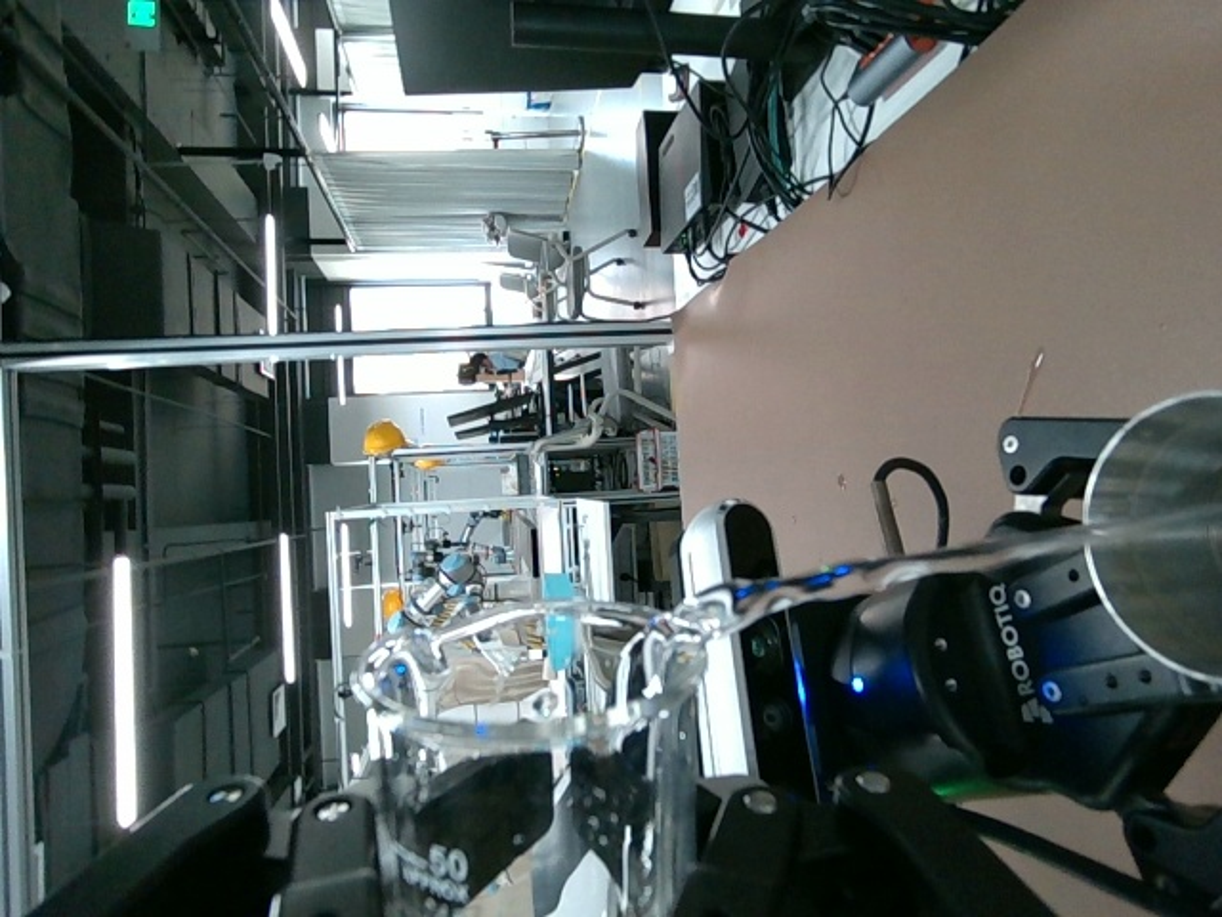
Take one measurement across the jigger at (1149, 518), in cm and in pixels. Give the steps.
True size ≈ 5.0 cm
Opposite edges: (1149, 407), (1149, 654)
Apparent size = 654 − 407 = 247 px
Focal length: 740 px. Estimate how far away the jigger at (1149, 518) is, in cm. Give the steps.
Distance = focal length × true size ÷ apparent size = 740 × 5.0 ÷ 247 = 15.0 cm
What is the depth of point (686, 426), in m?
1.349
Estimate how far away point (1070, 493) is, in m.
0.229
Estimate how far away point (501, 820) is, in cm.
9.9
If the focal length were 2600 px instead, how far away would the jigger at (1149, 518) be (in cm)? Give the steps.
Distance = focal length × true size ÷ apparent size = 2600 × 5.0 ÷ 247 = 52.6 cm
